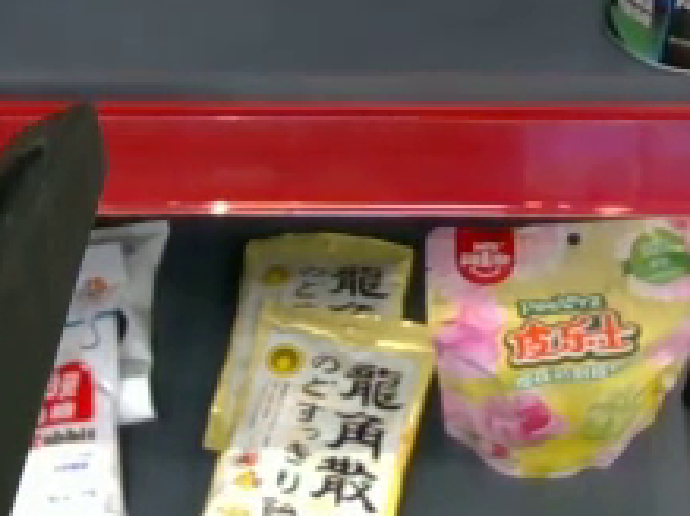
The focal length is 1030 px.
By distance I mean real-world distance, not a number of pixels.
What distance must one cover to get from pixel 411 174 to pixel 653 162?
8.7cm

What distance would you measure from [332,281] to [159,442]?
0.583 ft

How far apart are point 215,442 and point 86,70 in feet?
1.461

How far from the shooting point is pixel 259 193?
14.48 inches

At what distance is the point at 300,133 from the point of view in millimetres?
356

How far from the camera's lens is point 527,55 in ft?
1.186

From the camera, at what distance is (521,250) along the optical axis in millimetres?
606

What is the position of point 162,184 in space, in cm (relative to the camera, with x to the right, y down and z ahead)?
(-6.4, -2.7, 36.9)

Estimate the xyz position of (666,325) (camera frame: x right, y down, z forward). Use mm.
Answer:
(201, 42, 628)

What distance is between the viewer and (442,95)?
0.353 metres

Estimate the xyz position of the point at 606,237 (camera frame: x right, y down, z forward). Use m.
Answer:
(0.156, -0.013, 0.599)

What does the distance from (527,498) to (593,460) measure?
0.200ft

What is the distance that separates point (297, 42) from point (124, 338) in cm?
45.7

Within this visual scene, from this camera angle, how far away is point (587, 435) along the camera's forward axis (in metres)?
0.743

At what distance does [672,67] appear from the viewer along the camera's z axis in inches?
13.94

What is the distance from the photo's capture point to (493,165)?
35.9cm

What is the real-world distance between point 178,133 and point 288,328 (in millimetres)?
444

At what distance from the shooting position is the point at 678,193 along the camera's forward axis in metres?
0.365
